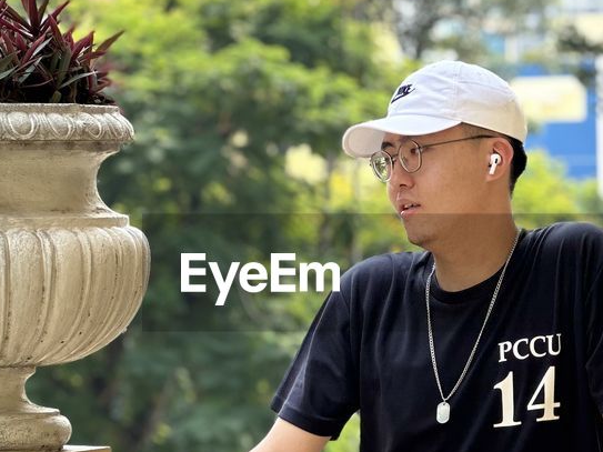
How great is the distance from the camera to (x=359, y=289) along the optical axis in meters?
3.28

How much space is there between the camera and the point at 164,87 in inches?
1215

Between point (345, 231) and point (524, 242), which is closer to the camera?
point (524, 242)

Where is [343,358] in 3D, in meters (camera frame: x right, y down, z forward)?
(0.06, 0.20, 3.26)

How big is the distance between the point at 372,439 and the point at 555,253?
40cm

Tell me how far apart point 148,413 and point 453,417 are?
29164 millimetres

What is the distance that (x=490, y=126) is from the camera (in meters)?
3.17

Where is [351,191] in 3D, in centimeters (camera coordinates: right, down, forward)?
(82, -56, 3557)

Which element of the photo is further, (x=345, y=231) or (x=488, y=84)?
(x=345, y=231)

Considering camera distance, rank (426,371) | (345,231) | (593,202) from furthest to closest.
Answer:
(593,202) > (345,231) > (426,371)

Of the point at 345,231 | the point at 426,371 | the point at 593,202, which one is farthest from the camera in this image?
the point at 593,202

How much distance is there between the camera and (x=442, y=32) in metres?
44.0

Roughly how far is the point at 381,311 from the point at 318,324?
0.10 m

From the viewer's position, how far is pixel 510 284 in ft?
10.4

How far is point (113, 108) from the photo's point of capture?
3.32 metres

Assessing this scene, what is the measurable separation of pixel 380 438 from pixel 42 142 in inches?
25.9

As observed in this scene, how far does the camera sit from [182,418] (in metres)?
31.1

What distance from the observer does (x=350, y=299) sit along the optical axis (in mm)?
3277

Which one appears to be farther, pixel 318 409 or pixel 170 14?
pixel 170 14

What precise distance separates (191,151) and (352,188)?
18.4ft

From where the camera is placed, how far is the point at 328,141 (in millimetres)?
31064

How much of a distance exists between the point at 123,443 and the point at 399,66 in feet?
26.0

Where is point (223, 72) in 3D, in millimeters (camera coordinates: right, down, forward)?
(-1091, -2152, 30651)
